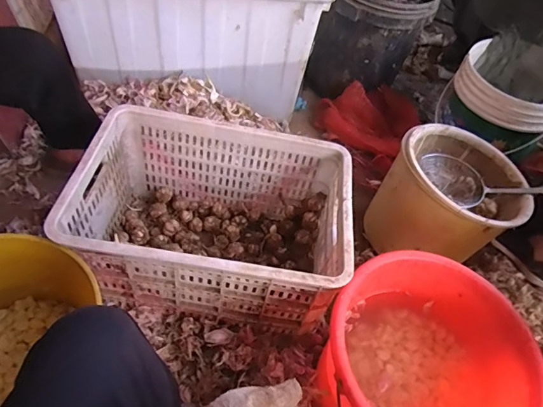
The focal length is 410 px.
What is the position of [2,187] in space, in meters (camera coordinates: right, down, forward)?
(-0.681, -0.041, 1.028)

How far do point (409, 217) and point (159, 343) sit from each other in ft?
2.04

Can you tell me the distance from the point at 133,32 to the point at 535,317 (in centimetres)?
123.6

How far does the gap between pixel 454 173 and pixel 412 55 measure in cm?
90.5

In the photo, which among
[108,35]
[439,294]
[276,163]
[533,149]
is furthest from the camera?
[533,149]

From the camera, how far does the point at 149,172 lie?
1.01 meters

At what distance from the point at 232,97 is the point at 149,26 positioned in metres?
0.28

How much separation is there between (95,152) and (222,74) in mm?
504

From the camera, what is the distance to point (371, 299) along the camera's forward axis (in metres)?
0.88

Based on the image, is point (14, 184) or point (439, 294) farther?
point (14, 184)

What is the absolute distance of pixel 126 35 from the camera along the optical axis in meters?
1.04

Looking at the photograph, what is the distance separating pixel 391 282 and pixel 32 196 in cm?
88.7

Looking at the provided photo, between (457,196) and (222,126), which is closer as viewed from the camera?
(222,126)

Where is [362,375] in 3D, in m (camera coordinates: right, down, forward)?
(0.177, 0.335, 0.788)

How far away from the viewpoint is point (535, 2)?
1.19 metres

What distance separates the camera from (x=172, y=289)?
0.78 metres

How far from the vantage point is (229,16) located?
1026 mm

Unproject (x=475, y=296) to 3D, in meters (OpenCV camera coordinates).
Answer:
(0.384, 0.174, 0.764)

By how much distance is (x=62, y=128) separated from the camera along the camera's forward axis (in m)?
0.94

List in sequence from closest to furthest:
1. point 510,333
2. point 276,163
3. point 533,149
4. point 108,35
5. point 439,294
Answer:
point 510,333 < point 439,294 < point 276,163 < point 108,35 < point 533,149

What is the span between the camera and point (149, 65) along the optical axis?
1.11 meters

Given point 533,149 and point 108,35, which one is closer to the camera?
point 108,35

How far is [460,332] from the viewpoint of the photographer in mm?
804
